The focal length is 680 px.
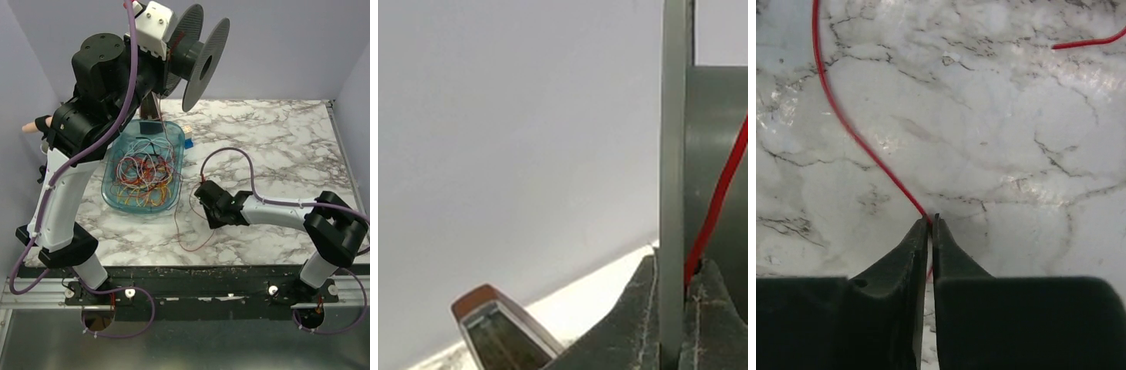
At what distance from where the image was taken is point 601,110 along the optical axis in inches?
27.79

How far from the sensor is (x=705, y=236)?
14.0 centimetres

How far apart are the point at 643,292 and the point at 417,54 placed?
0.522 meters

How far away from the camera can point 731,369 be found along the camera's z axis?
8.3cm

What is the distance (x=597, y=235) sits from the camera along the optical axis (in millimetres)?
826

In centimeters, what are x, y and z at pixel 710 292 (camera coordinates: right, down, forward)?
(2.6, 1.9, 11.6)

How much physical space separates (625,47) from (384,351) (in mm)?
444

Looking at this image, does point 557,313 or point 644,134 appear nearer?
point 644,134

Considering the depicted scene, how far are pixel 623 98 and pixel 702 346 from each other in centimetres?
62.6

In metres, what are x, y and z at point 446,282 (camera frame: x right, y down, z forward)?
(-0.124, 0.107, 0.793)

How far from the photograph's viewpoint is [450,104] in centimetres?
64.8

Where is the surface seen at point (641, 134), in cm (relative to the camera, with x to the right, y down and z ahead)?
(8.6, -5.5, 74.5)

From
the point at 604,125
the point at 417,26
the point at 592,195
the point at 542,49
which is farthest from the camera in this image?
the point at 592,195

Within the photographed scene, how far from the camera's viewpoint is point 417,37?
1.957ft

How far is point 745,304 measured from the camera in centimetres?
15.3

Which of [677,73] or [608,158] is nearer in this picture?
[677,73]

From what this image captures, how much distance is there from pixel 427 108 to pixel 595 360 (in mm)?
573

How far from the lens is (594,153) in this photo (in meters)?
0.742

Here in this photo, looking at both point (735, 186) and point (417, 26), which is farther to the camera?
point (417, 26)

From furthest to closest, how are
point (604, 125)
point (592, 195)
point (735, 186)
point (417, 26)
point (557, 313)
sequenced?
point (557, 313) → point (592, 195) → point (604, 125) → point (417, 26) → point (735, 186)

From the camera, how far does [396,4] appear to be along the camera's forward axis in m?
0.573

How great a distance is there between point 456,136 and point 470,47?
9.3 centimetres

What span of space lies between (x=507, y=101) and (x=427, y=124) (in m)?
0.074
